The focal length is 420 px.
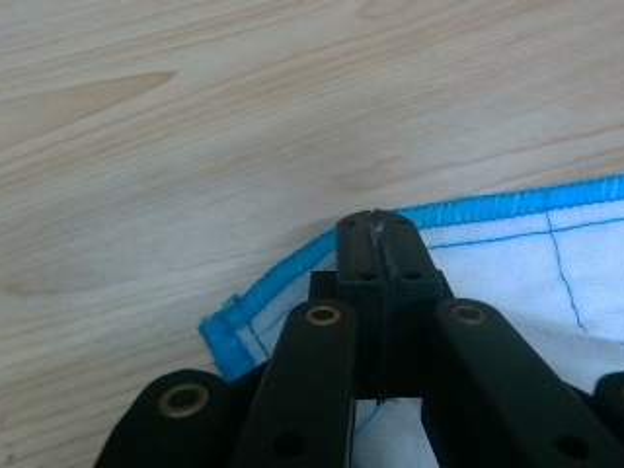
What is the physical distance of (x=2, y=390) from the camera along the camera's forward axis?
10.6 cm

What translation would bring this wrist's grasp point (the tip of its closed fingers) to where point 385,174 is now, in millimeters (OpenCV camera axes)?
(6, -25, 9)

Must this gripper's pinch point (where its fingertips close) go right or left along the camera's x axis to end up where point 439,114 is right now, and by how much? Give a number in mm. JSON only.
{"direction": "right", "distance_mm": 24}

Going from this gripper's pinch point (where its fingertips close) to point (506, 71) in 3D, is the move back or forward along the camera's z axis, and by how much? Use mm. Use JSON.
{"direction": "forward", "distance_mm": 19}

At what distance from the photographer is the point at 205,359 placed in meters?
0.101

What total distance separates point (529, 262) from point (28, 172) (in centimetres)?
13.7

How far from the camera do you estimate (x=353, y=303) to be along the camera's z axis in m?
0.080

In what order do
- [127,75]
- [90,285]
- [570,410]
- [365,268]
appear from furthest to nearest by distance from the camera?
1. [127,75]
2. [90,285]
3. [365,268]
4. [570,410]

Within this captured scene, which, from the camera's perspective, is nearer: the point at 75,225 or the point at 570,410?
the point at 570,410

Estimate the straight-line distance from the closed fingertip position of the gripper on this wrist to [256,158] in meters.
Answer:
0.044

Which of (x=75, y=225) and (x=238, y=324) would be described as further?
(x=75, y=225)

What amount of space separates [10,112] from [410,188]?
121 mm

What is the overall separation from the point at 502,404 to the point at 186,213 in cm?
9.3

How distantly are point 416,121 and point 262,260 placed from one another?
0.062m

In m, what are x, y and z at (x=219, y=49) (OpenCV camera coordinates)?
(-0.029, -0.059, 0.137)

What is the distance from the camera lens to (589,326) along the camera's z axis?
91 mm

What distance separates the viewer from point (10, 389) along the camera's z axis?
0.347ft

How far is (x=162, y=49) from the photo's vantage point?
137 millimetres

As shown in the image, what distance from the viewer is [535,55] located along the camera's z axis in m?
0.134

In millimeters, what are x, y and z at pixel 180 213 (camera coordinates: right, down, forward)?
(-36, -6, 119)

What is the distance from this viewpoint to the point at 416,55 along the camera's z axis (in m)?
0.135

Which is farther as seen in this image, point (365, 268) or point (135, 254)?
point (135, 254)

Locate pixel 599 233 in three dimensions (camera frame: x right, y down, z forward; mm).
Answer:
(67, 0, 95)

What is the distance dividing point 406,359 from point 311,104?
8.2 centimetres

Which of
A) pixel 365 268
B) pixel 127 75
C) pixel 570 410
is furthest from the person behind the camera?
pixel 127 75

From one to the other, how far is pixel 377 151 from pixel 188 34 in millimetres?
73

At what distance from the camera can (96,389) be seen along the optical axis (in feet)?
0.346
